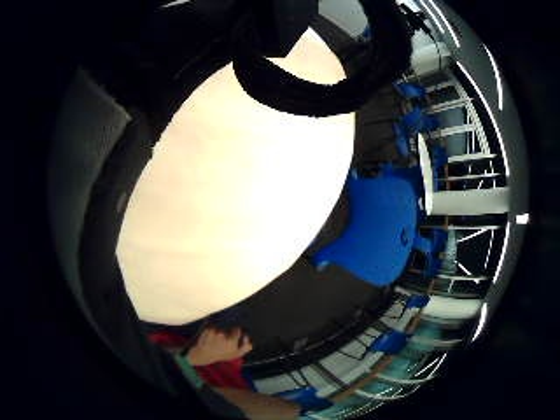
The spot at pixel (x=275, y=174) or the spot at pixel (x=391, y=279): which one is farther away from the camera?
the spot at pixel (x=391, y=279)

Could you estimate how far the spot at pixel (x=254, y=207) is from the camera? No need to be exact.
20 centimetres

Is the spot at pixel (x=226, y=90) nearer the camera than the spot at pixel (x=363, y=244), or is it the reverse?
the spot at pixel (x=226, y=90)

